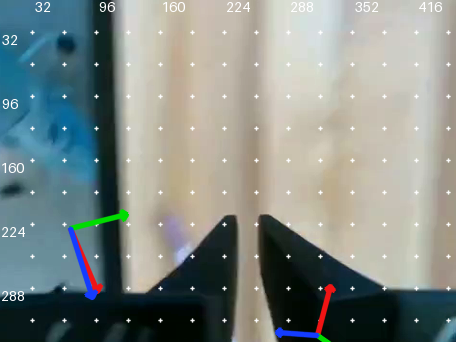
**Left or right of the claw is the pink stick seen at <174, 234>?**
left

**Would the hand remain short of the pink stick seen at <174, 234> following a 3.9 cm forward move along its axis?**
Yes

